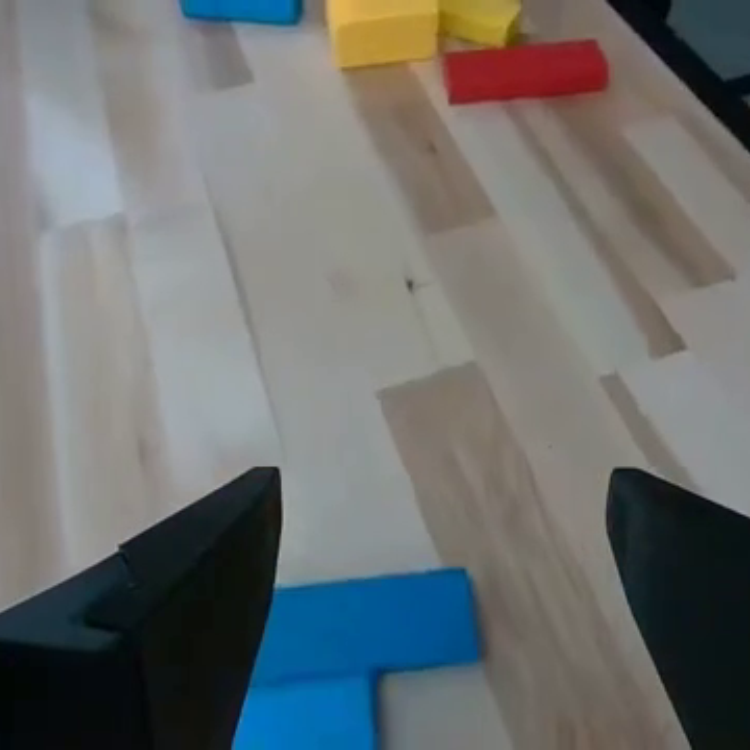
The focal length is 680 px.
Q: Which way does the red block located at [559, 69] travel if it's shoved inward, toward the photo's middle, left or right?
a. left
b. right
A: a.
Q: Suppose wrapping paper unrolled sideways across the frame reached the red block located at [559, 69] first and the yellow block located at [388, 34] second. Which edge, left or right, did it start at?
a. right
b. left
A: a.
